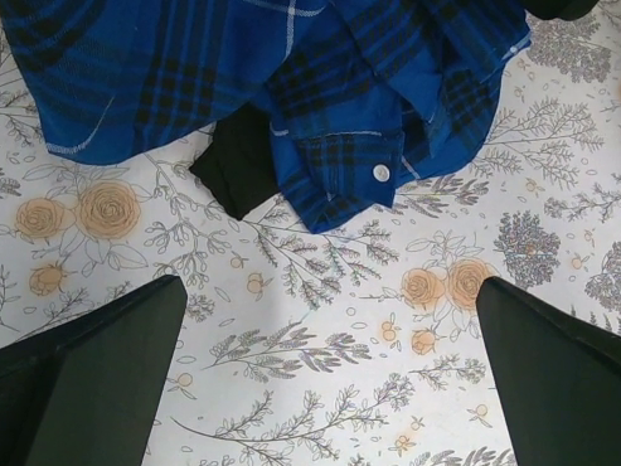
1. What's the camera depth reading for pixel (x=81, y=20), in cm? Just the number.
15.9
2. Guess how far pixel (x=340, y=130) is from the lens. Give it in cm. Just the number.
29.2
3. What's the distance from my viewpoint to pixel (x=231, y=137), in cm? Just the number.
33.2
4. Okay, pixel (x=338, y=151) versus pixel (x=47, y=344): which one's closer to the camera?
pixel (x=47, y=344)
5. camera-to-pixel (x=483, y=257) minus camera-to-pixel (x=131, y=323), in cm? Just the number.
25.5
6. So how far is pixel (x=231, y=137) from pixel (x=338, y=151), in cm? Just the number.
7.4
